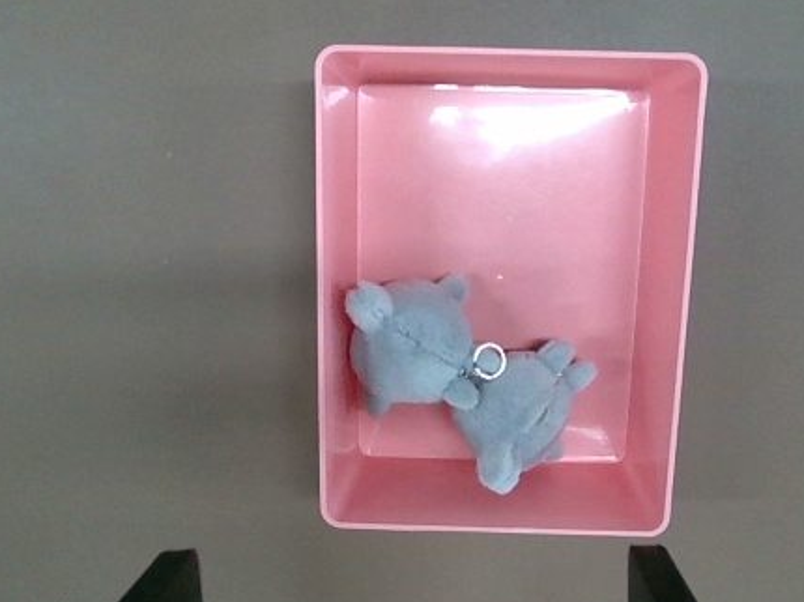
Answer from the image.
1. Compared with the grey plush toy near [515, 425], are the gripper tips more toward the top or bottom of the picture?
bottom
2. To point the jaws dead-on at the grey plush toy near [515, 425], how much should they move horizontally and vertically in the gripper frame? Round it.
5 cm right, 7 cm down
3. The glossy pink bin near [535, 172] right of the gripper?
yes
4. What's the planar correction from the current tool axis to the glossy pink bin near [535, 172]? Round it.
7 cm right, 11 cm up
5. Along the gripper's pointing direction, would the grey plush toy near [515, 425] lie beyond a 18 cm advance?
yes
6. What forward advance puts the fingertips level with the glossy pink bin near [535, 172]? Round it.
40 cm
